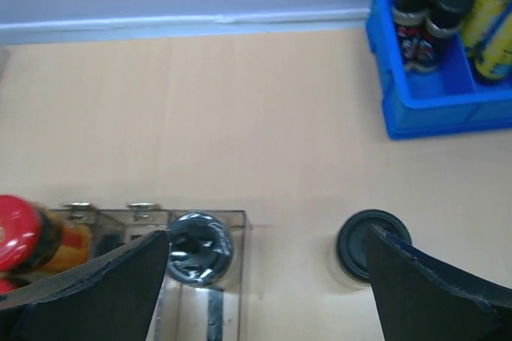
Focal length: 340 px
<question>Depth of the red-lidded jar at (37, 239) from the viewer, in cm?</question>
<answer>about 27.9 centimeters</answer>
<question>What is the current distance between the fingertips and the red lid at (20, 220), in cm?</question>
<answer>about 24.0 centimeters</answer>
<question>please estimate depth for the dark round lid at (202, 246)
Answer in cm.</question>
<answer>about 28.2 centimeters</answer>
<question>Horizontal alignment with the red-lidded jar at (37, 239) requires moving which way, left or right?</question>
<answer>left</answer>
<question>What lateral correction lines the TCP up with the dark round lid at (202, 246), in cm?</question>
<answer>left by 5.7 centimeters</answer>
